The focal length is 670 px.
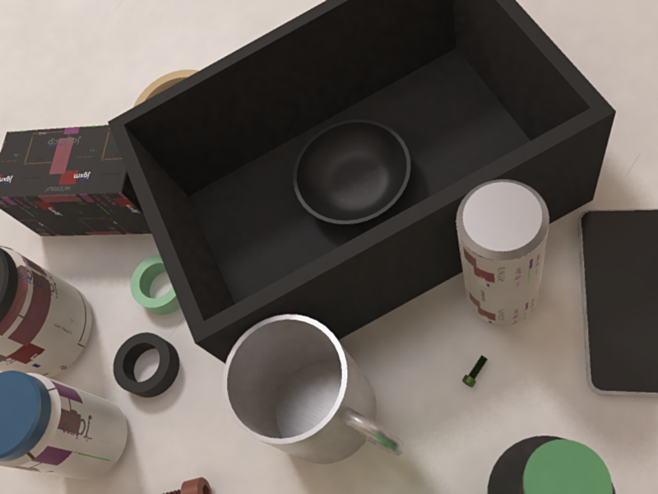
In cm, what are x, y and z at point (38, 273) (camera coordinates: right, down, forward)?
(-22.6, 2.1, 52.3)

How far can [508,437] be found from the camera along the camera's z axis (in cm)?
47.0

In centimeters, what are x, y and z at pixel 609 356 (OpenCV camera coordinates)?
(19.5, 7.6, 46.8)

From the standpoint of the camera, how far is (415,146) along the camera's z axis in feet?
1.90

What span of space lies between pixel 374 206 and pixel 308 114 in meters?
0.11

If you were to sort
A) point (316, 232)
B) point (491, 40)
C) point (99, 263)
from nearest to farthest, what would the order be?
point (491, 40) < point (316, 232) < point (99, 263)

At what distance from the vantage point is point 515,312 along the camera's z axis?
0.47 m

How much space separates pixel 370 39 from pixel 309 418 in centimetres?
30.6

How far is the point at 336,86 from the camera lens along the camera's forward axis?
22.82 inches

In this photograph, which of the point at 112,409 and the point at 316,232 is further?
the point at 316,232

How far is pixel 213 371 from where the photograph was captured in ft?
1.77

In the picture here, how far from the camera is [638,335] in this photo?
469mm

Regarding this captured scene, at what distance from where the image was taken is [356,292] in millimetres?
468

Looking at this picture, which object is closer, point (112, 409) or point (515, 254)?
point (515, 254)

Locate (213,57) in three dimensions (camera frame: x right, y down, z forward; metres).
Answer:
(-0.116, -0.191, 0.678)

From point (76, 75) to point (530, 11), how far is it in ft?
1.52

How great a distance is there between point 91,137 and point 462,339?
0.35 meters

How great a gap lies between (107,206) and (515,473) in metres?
0.40

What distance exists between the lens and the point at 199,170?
0.59 meters

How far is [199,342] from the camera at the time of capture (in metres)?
0.42

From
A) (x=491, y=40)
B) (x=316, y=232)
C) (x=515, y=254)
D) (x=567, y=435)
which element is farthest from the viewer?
(x=316, y=232)

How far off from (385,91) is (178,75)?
0.20m
